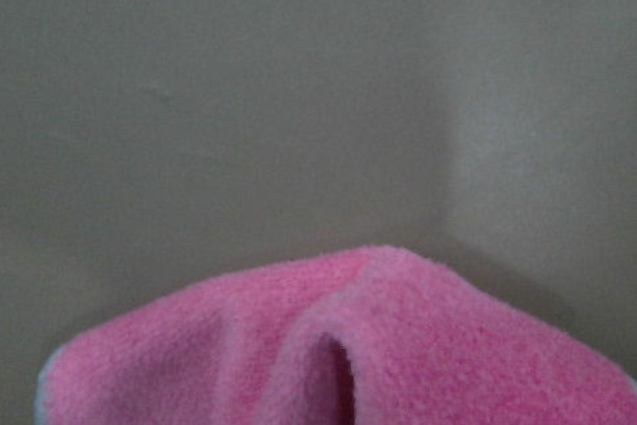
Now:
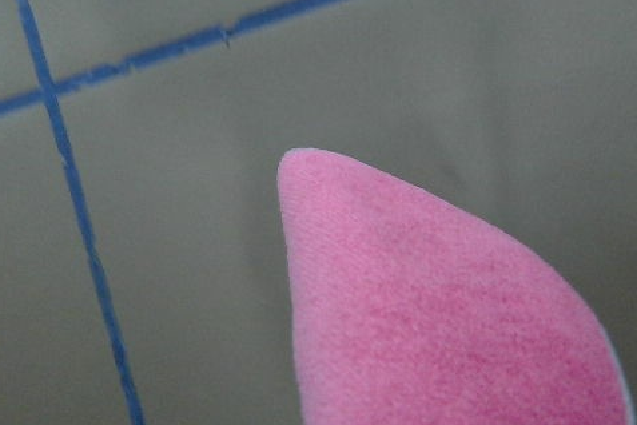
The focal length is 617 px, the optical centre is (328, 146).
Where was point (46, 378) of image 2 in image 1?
out of view
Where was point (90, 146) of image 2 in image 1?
out of view
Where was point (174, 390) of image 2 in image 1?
out of view
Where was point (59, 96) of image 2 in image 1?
out of view
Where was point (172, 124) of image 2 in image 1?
out of view
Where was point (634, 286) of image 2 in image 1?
out of view
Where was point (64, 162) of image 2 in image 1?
out of view
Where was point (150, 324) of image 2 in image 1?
out of view
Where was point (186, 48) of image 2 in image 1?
out of view
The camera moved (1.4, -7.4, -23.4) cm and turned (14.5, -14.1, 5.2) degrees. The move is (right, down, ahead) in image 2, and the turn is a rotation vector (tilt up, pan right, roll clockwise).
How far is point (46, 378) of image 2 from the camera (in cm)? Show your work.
Match in image 1: out of view, so can't triangulate
Estimated depth ≈ 46.0 cm
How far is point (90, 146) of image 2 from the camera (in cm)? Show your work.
Match in image 1: out of view, so can't triangulate
Estimated depth ≈ 44.5 cm
